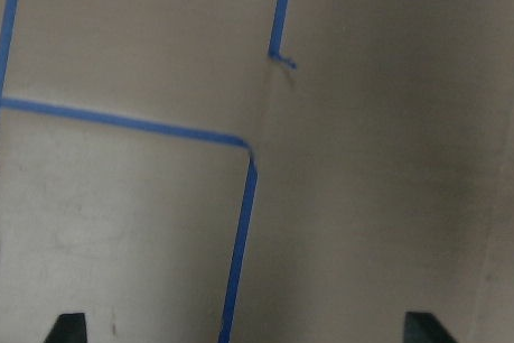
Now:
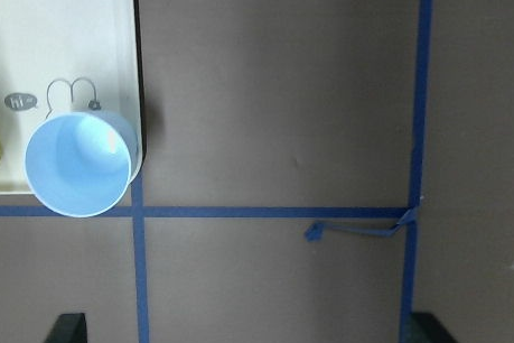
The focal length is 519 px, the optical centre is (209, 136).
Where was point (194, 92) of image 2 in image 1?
[29, 250]
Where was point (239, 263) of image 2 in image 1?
out of view
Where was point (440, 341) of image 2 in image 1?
on the gripper
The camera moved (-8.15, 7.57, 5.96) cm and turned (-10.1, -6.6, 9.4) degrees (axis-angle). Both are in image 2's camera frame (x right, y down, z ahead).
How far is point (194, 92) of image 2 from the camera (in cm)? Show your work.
In image 1: (29, 250)
Lens distortion: small
Corrected for the turn = (29, 250) rotated by (10.1, 6.6, -9.4) degrees = (110, 176)
Disparity in x = 110 - 194 = -84 px
Pixels from centre = 110 - 209 = -99 px
Depth = (focal length * move right - pixels from centre * move ahead) / disparity = (519 * (-8.15) - (-99) * 5.96) / (-84) = (-4229.85 - (-590.04)) / (-84) = -3639.81 / (-84) = 43.3 cm
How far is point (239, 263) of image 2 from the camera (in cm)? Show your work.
In image 1: out of view, so can't triangulate
Depth by eye: about 46.6 cm
